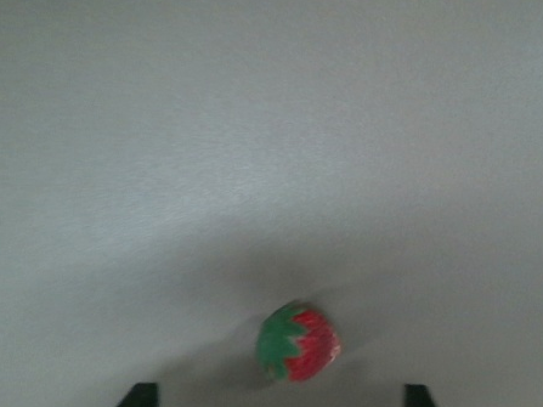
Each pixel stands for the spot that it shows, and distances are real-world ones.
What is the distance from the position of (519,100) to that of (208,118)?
14.7 cm

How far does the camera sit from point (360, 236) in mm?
212

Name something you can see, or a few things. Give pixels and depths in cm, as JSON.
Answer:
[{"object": "berry", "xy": [299, 342], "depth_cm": 18.7}]

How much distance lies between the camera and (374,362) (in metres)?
0.21

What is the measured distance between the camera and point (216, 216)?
0.21 meters

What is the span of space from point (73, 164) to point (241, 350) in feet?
0.35

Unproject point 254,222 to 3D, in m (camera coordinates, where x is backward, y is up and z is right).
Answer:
(-0.211, -0.009, -0.007)

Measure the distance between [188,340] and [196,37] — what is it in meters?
0.13

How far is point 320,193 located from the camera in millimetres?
212

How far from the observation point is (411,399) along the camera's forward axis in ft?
0.45

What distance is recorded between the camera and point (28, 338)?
205mm

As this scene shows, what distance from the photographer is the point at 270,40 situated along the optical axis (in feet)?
0.70

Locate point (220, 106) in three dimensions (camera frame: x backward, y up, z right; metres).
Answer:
(-0.212, 0.043, -0.022)

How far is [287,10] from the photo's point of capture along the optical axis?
216 millimetres

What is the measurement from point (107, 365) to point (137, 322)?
22mm
